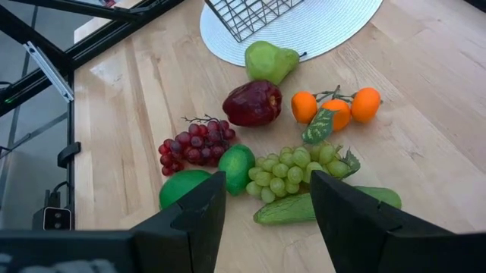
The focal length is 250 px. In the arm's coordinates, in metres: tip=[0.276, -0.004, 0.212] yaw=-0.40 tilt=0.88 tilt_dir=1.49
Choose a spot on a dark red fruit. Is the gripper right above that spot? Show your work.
Dark red fruit: at (196, 139)
Where the gripper would land: (318, 230)
Gap right in the picture ≈ -0.152 m
Gap up in the picture ≈ 0.127 m
Picture right, in the arm's axes = (cos(yaw), sin(yaw)) = (cos(-0.40), sin(-0.40)) = (0.921, -0.389)
Picture up, in the arm's axes = (-sin(yaw), cos(yaw)) = (0.389, 0.921)
Move = gap right · picture right + gap up · picture up = -0.152 · (0.921, -0.389) + 0.127 · (0.389, 0.921) = (-0.091, 0.176) m
Target = tip + move = (0.276, -0.004) + (-0.091, 0.176) = (0.185, 0.172) m
Distance to move = √((-0.091)² + 0.176²) = 0.198 m
Lined up (within 0.02 m)? 0.198 ≥ 0.02, so no
